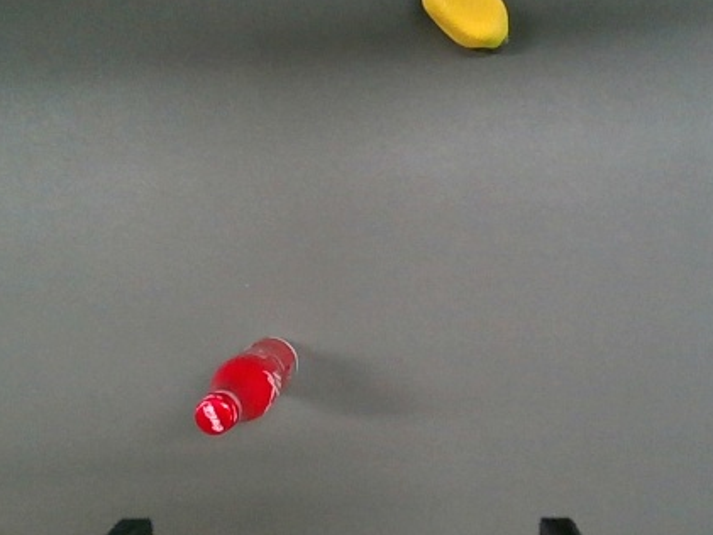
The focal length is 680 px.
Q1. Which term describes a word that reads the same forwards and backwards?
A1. A palindrome

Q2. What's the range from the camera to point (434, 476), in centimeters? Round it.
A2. 63cm

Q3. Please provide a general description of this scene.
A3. A red bottle with white lettering is on a plain grey surface, casting a soft shadow to its right. A yellow object resembling a lemon is partly visible at the top edge. Two small dark tips, probably belonging to the gripper, appear along the bottom edge.

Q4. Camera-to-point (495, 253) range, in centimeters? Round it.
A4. 60cm

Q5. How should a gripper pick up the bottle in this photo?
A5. It should close gently around the middle of the body so that the bottle is neither crushed nor knocked over.

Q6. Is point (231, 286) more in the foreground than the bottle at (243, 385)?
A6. nope

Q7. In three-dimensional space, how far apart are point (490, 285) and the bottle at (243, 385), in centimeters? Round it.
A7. 24cm

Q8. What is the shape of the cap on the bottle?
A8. The cap is round.

